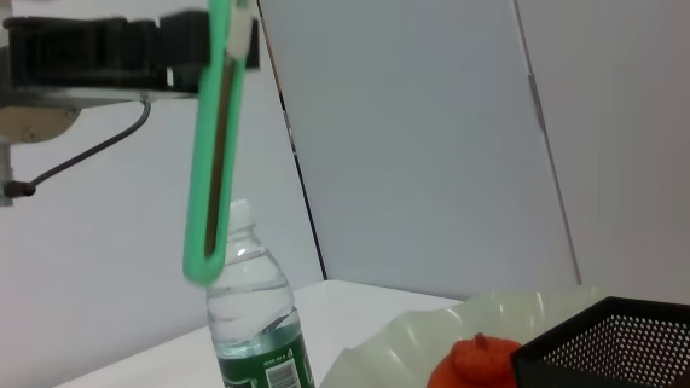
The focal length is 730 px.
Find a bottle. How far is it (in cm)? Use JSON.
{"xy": [260, 343], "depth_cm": 47.7}
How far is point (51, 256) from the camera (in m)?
0.823
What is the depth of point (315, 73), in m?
0.881
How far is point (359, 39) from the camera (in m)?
0.795
